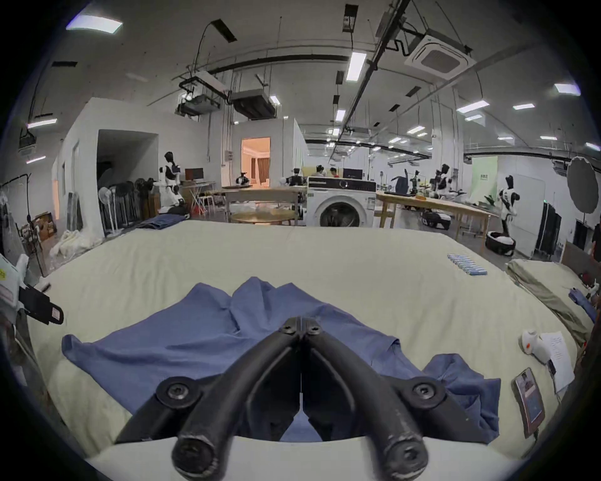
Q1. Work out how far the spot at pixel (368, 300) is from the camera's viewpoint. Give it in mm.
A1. 390 mm.

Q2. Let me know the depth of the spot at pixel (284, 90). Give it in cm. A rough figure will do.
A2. 616 cm.

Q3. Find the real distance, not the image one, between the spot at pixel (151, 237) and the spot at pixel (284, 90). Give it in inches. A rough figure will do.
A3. 342 in.

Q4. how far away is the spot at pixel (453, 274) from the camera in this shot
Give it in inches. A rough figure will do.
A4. 19 in.

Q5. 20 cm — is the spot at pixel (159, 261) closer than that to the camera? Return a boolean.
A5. False

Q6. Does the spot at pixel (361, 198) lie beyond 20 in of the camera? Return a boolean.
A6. True

